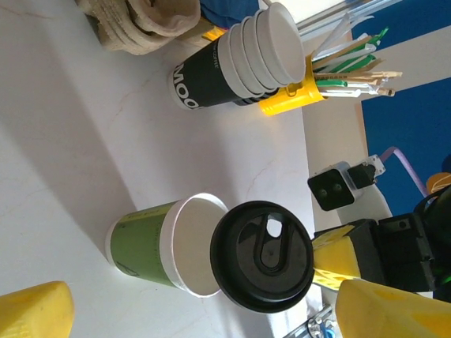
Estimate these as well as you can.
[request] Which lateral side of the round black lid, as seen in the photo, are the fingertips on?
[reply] left
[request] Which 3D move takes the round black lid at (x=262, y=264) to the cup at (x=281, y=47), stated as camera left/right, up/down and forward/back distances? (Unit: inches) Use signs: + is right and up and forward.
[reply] 1.5, 8.0, 3.3
